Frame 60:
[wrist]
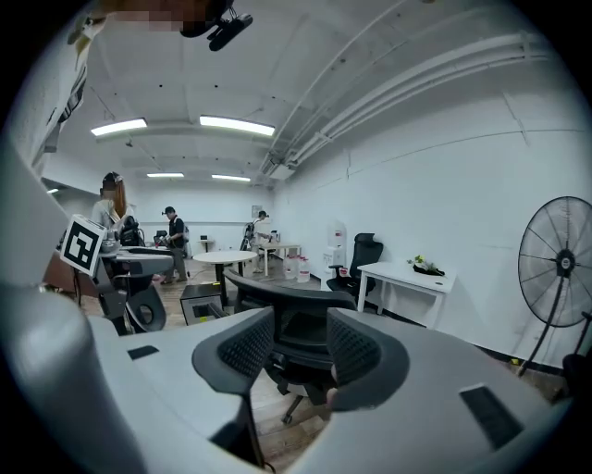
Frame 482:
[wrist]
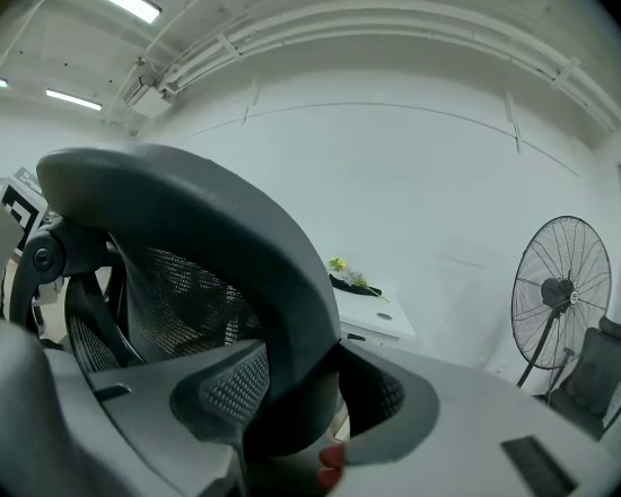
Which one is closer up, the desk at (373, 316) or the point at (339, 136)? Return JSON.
{"estimate": "desk at (373, 316)"}
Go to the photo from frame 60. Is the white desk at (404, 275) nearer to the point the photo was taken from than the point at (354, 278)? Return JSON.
{"estimate": true}
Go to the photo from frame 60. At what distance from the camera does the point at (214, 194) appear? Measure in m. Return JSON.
{"estimate_m": 7.61}
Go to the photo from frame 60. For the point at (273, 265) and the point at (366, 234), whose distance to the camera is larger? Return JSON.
{"estimate": "point at (273, 265)"}
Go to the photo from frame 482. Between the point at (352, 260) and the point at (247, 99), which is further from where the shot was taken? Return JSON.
{"estimate": "point at (247, 99)"}
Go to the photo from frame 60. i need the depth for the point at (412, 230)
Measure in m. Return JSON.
{"estimate_m": 2.01}
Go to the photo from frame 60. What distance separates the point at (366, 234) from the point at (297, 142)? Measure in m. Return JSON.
{"estimate_m": 3.90}
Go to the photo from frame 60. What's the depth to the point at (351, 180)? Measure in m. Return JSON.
{"estimate_m": 3.29}
